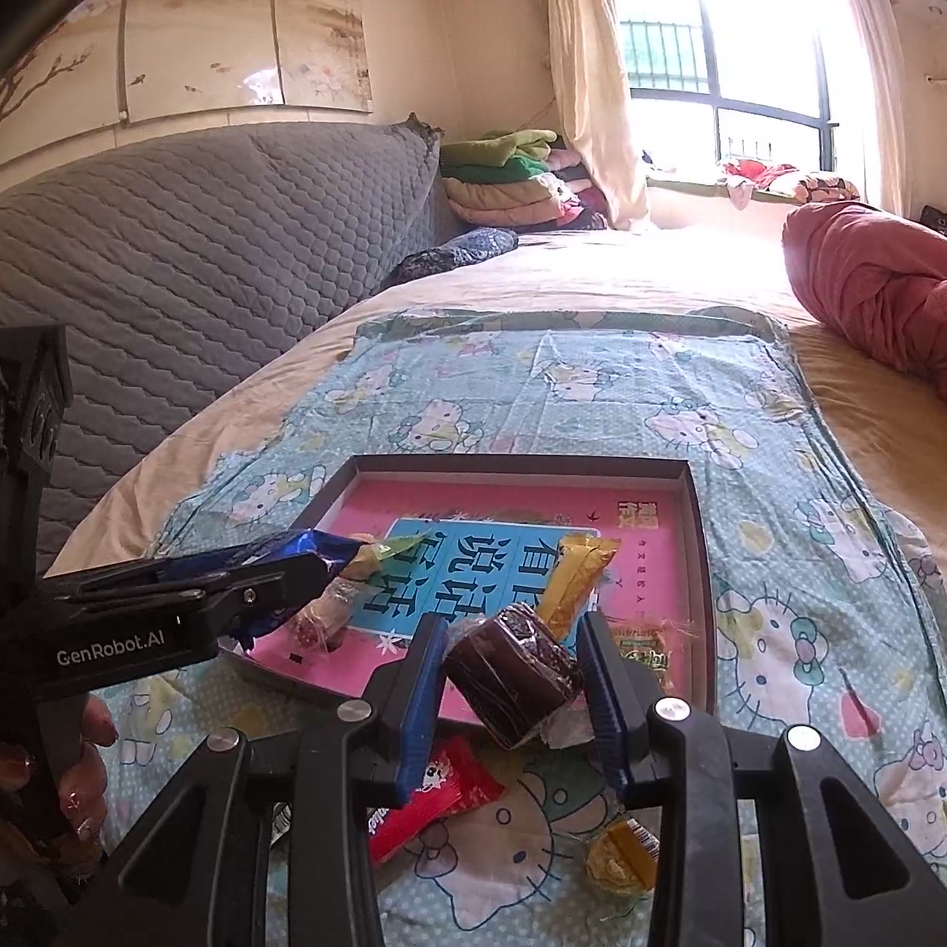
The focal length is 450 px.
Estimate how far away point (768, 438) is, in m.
0.41
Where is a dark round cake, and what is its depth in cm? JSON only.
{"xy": [513, 674], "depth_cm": 9.8}
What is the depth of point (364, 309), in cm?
88.1
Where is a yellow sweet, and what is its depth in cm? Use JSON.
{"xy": [623, 860], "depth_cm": 14.2}
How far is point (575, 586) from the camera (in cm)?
24.4
